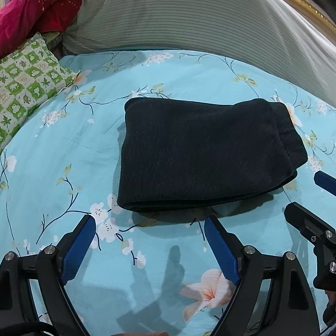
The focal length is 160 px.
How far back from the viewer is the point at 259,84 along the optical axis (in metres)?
0.339

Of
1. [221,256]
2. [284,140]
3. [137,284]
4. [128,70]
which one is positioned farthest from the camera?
[128,70]

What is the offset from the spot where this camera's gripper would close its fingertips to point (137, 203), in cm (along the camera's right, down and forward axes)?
(-1.4, -0.5, 1.7)

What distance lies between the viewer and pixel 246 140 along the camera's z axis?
17.7 cm

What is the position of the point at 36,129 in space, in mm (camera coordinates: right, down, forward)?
(-274, -86, 245)

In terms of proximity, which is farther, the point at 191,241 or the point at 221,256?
the point at 191,241

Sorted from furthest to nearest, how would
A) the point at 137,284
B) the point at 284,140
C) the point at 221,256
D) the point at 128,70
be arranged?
the point at 128,70 > the point at 284,140 > the point at 137,284 > the point at 221,256

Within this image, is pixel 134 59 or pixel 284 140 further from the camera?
pixel 134 59

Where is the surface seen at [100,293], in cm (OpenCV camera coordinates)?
(-6.9, 13.7, 12.2)

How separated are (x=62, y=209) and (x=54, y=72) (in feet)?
1.256

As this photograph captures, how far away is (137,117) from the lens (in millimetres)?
190

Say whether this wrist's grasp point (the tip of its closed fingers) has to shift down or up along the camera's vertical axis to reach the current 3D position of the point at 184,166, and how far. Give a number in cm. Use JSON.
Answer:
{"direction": "up", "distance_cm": 4.1}

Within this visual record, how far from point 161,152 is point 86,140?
0.152 m

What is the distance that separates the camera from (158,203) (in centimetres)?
14.7

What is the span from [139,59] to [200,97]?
0.232 m

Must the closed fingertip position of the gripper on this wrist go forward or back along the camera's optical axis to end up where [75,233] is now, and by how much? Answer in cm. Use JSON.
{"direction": "back", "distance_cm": 5.1}

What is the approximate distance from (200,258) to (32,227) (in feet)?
0.741

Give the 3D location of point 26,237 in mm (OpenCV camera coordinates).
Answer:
(-197, 98, 141)

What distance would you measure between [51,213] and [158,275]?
0.162 meters

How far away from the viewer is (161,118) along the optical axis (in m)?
0.189

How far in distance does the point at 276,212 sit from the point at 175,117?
0.649 feet

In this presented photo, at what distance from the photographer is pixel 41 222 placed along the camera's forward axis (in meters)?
0.158

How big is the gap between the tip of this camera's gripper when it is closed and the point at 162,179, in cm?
3.7

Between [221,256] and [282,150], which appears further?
[282,150]

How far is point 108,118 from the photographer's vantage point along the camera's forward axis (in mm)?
268

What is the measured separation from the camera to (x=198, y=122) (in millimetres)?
188

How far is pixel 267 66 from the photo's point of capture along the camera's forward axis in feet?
1.089
